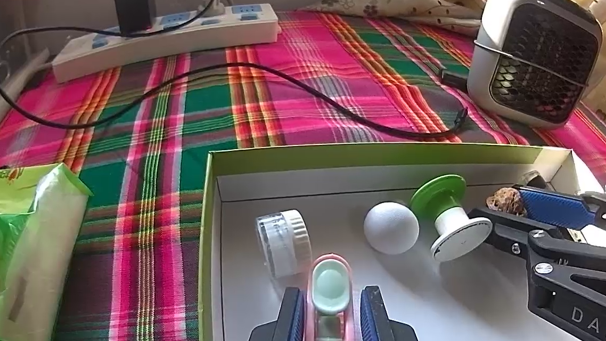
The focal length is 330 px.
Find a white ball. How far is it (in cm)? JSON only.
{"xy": [391, 227], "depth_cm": 14.6}
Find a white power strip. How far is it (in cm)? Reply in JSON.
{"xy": [243, 25], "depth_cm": 28.2}
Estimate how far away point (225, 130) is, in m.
0.204
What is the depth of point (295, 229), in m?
0.129
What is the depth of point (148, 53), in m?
0.266
